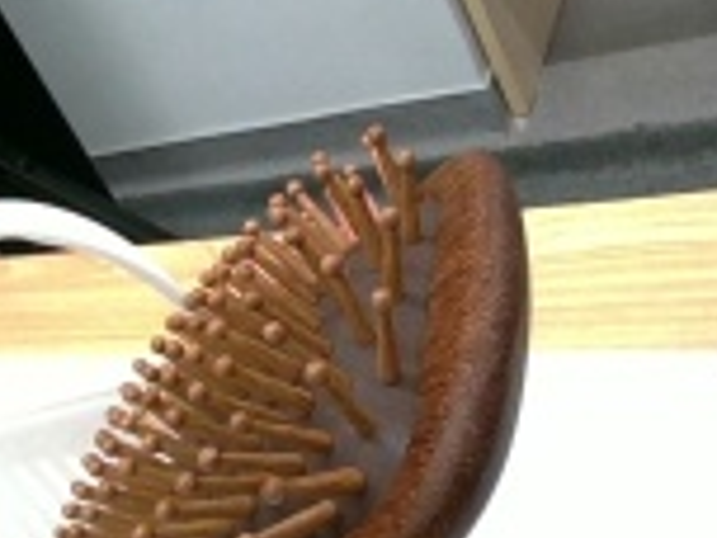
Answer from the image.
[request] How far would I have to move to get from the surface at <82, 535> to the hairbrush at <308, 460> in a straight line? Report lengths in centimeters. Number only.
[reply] 5.5
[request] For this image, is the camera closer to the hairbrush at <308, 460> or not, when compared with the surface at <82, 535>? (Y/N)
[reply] Y.
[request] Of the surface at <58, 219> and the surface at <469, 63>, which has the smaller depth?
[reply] surface at <58, 219>
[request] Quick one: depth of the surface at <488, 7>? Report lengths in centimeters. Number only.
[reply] 148.0
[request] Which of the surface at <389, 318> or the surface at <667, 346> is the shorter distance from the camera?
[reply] surface at <389, 318>
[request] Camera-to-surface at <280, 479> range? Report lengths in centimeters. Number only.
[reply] 14.4
